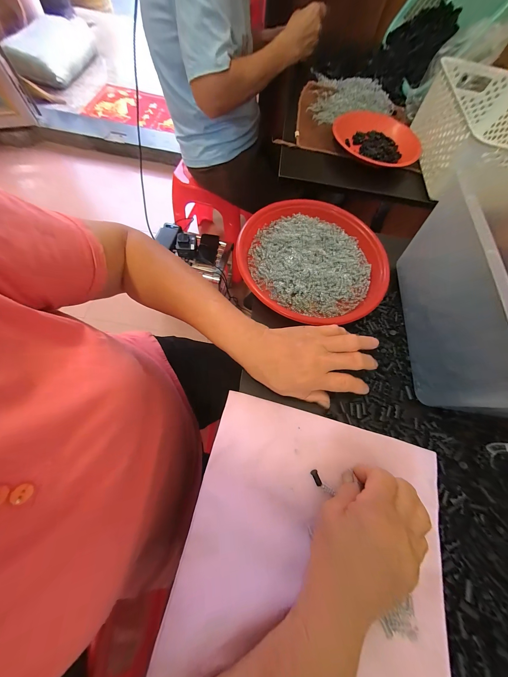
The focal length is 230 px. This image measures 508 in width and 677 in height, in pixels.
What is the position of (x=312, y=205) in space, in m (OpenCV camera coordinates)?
(0.105, -0.236, 0.402)

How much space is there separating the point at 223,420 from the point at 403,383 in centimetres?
24.9

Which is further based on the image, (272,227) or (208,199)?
(208,199)

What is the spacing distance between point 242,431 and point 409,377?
0.796ft

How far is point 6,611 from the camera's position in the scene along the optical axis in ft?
0.433

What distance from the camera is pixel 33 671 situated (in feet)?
0.443

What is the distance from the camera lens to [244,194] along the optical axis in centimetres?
82.1

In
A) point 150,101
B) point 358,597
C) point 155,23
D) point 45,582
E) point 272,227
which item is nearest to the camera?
point 45,582

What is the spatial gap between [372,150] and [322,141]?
0.119 m

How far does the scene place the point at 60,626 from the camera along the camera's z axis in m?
0.150

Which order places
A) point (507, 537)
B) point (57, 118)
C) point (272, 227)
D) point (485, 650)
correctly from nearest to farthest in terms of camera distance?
point (485, 650) → point (507, 537) → point (272, 227) → point (57, 118)

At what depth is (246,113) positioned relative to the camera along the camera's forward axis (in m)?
0.684

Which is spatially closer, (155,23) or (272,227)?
(272,227)

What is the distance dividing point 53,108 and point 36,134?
1.467 ft

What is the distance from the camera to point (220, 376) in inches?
21.23

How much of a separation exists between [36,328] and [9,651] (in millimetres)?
196

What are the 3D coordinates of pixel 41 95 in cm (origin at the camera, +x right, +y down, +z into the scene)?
(-156.3, -178.7, 166.4)

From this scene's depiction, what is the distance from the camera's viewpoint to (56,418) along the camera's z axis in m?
0.170

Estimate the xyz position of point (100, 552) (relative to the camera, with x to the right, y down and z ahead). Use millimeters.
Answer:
(-119, 166, 175)

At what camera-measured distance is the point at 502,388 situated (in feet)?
0.702

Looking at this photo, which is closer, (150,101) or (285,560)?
(285,560)

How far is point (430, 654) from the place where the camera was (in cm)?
20.4

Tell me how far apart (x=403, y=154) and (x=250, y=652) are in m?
0.850
